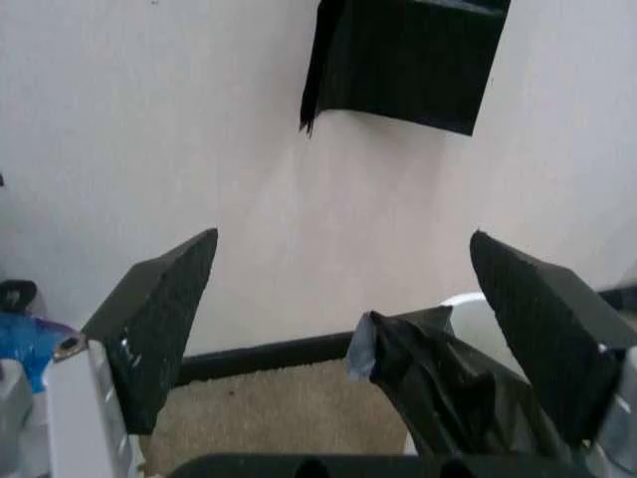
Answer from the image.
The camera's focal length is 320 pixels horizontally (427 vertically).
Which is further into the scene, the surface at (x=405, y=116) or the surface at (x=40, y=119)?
The surface at (x=405, y=116).
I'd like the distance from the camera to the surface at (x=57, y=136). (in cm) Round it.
41 cm.
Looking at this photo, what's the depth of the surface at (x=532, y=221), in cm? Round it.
73 cm.
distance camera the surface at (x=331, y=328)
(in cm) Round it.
71 cm.
